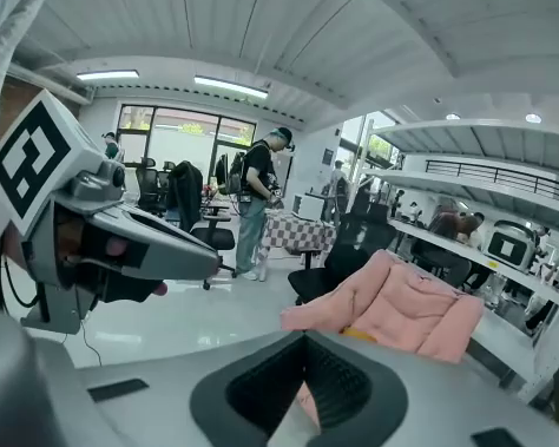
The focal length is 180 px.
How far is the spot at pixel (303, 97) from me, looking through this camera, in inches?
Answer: 125.7
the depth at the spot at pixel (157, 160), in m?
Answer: 3.973
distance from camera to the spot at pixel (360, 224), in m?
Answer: 1.426
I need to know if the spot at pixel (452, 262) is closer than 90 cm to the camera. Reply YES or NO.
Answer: NO
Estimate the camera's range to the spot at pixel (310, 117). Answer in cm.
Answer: 412.6
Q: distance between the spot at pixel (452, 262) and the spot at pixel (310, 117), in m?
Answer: 4.282
